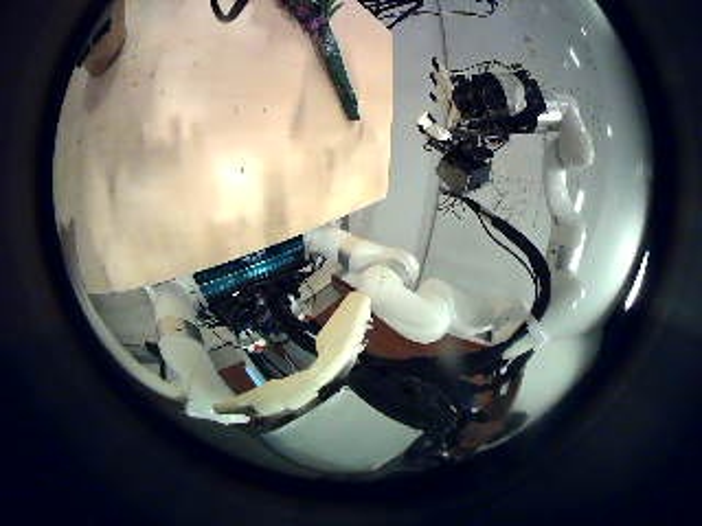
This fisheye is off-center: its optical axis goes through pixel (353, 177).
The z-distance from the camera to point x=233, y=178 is 266 mm.
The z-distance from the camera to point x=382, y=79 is 587 mm.
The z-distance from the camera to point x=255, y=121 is 281 mm.
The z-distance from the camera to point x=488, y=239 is 859 mm.
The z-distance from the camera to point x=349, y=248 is 408 mm.
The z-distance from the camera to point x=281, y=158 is 341 mm.
